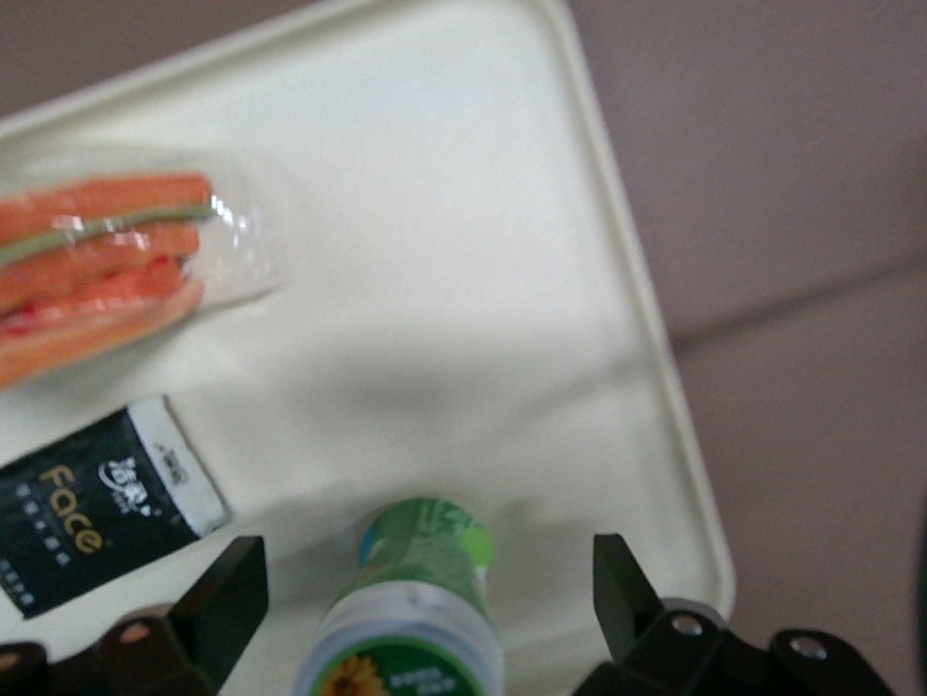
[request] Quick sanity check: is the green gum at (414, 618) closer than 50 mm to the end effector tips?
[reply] Yes.
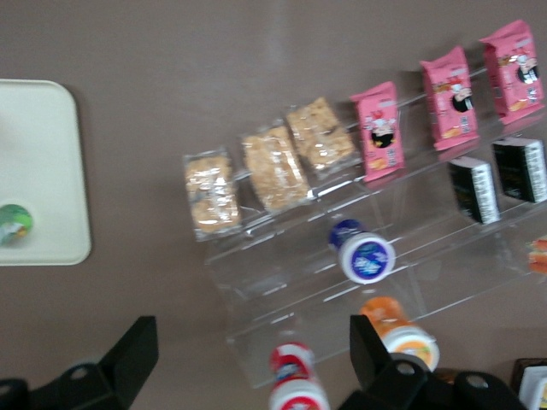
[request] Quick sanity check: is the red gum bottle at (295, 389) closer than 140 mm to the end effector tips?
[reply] No.
